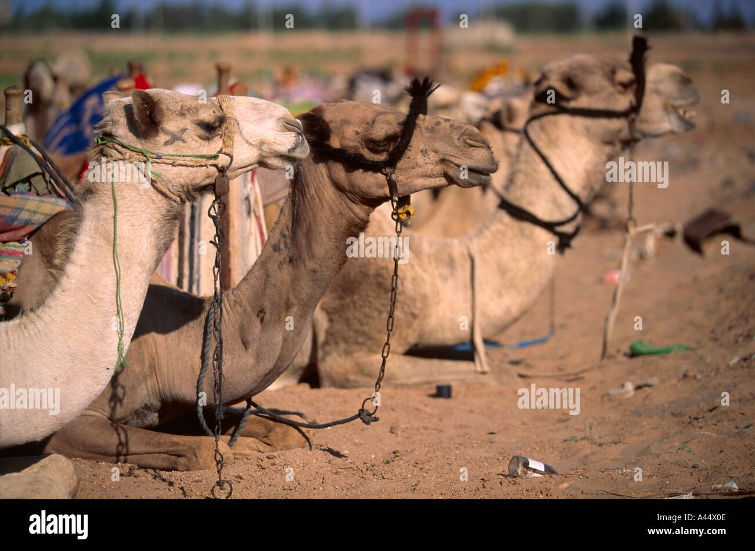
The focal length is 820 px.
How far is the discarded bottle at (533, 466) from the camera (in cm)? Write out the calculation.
Edge pixels: (508, 468), (558, 472)
Actual size ≈ 24.9 cm
Apparent size = √((558 - 508)² + (472 - 468)²) = 50 px
Distance from the camera = focal length · actual size / apparent size = 820 · 24.9 / 50 = 408.4 cm
